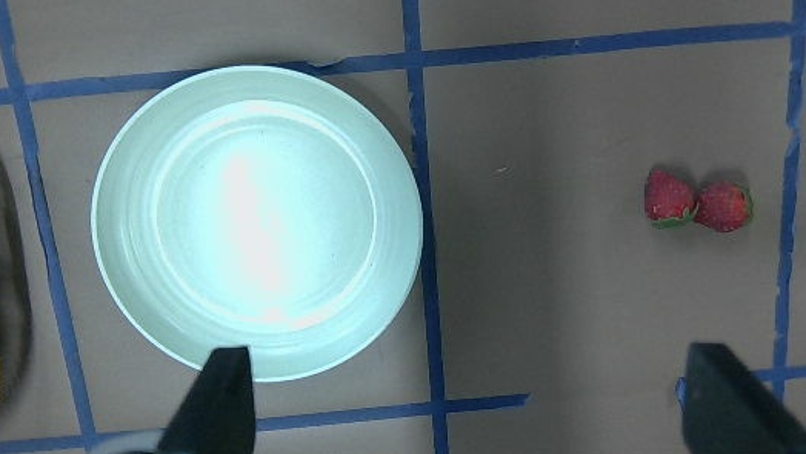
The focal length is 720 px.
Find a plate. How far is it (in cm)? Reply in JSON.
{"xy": [257, 219], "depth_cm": 44.9}
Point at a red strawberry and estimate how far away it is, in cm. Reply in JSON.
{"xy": [671, 199], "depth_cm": 43.9}
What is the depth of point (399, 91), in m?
0.44
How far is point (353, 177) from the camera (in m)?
0.44
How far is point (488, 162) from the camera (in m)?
0.45
